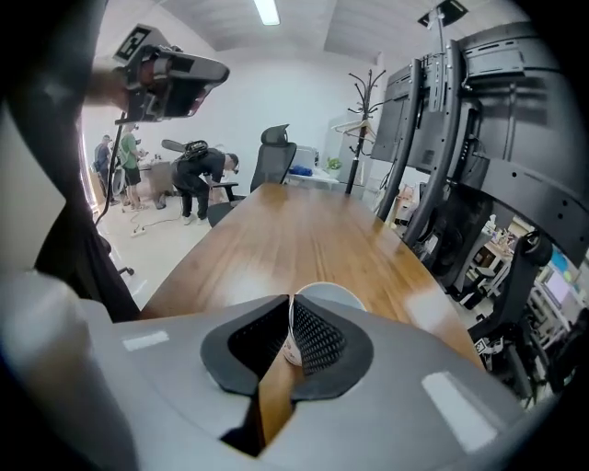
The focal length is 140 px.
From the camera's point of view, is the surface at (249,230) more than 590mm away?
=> no
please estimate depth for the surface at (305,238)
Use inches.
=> 13.8
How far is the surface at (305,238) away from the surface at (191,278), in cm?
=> 25.9
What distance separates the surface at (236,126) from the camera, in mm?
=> 1886
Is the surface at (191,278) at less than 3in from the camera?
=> no
